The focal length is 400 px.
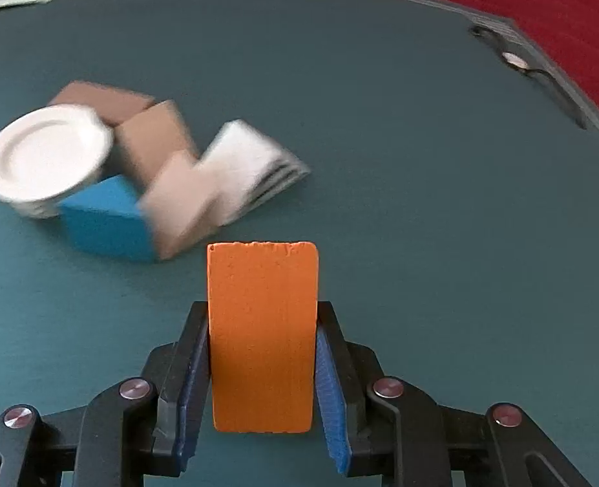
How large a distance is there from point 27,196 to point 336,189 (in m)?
0.148

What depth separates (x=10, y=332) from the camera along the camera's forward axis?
126 millimetres

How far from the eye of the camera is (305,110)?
0.785 feet

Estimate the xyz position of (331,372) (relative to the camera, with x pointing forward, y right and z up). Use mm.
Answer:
(91, 8, -30)

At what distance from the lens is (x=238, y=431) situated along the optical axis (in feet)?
0.366

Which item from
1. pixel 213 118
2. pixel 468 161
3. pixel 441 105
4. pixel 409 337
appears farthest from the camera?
pixel 441 105

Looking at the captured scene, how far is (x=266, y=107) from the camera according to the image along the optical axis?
0.774 ft

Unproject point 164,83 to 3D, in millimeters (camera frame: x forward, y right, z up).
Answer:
(234, -87, 103)

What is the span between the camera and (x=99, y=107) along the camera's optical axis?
18.8cm

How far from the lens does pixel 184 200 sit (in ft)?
0.516

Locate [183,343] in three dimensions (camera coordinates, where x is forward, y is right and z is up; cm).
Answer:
(9.7, -2.9, -2.6)

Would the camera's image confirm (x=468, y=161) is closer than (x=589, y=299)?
No

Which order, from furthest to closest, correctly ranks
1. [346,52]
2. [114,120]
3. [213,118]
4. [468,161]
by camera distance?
[346,52] > [468,161] > [213,118] > [114,120]

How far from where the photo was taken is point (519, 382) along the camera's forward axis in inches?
6.14

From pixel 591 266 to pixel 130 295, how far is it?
10.37 inches

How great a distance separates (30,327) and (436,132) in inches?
10.18

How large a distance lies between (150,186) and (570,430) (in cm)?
23.5

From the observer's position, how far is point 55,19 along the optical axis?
27.2 centimetres

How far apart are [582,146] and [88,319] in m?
0.401

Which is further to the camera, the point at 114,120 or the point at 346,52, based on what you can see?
the point at 346,52

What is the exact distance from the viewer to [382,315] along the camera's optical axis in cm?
16.6

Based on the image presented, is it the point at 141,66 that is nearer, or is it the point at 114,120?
the point at 114,120
